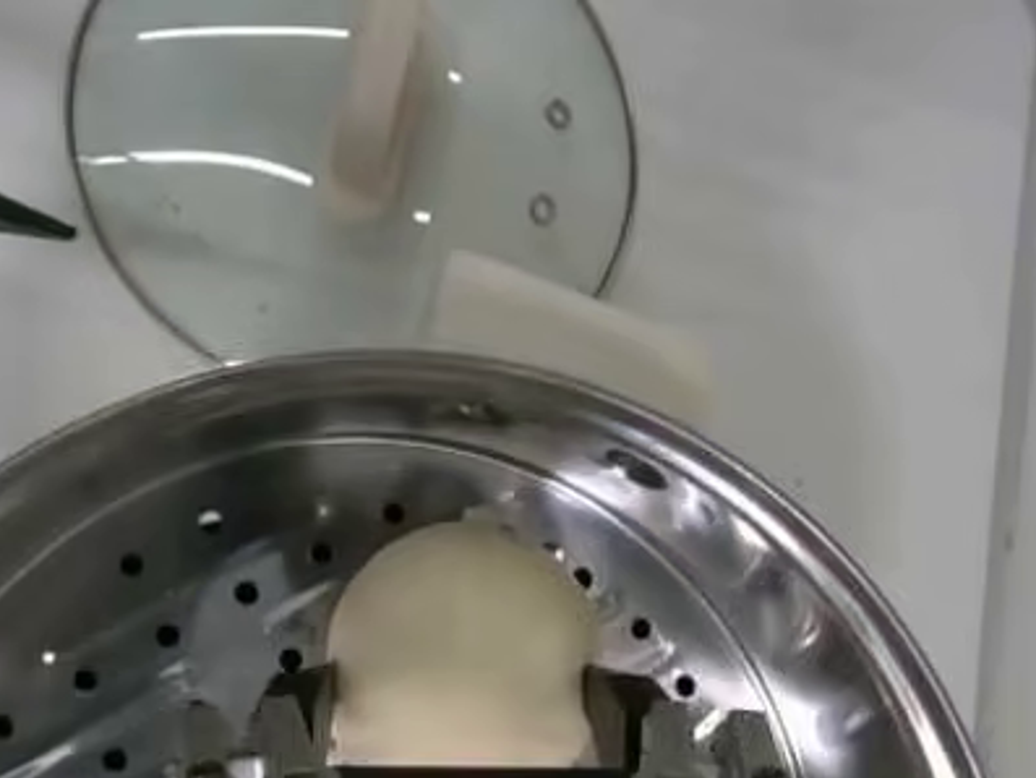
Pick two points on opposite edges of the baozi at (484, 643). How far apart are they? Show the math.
Physical size ≈ 7.1 cm
Edges: (327, 643), (593, 643)
Apparent size = 593 - 327 = 266 px
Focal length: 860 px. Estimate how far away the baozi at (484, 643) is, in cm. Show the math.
Distance = focal length · physical size / apparent size = 860 · 7.1 / 266 = 23.0 cm
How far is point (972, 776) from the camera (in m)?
0.199
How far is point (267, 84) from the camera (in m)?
0.419
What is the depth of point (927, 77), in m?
0.496
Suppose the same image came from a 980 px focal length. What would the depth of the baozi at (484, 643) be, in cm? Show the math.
Distance = focal length · physical size / apparent size = 980 · 7.1 / 266 = 26.2 cm
